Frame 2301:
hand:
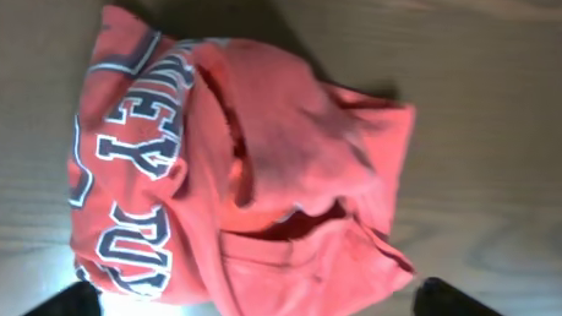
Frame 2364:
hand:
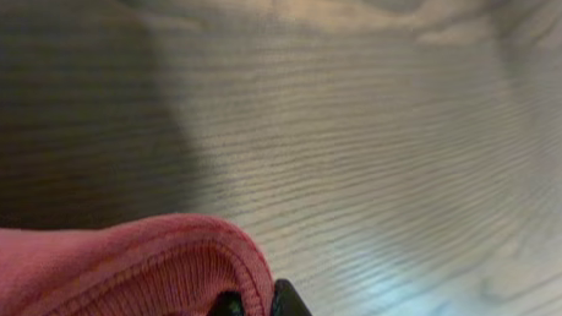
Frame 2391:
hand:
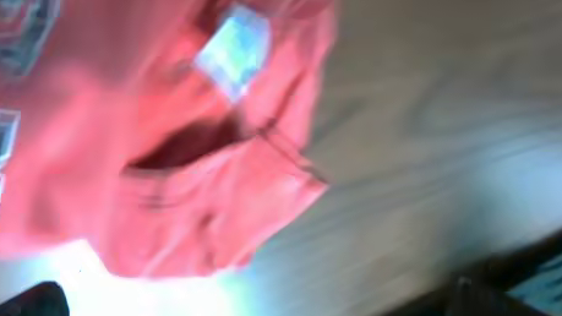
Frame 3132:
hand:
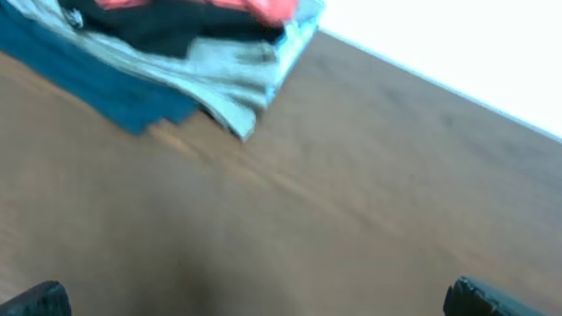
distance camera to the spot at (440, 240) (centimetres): 40.7
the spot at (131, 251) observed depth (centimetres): 27.2
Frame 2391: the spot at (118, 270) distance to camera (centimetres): 19.4
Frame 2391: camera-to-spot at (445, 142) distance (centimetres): 34.0
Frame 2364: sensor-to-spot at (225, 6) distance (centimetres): 15.4
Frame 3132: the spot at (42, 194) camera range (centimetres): 27.4
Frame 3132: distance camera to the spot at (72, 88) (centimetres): 34.3
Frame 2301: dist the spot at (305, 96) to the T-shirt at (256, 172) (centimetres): 5.7
